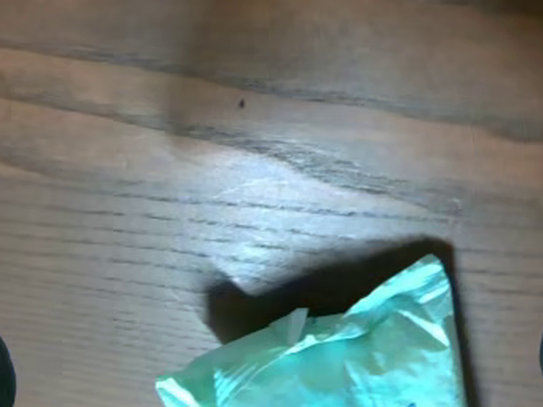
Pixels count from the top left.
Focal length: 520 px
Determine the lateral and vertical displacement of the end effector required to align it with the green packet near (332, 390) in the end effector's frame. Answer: It's 17 millimetres to the right and 25 millimetres down.
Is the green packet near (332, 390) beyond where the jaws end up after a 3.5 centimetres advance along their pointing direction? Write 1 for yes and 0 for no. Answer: 0
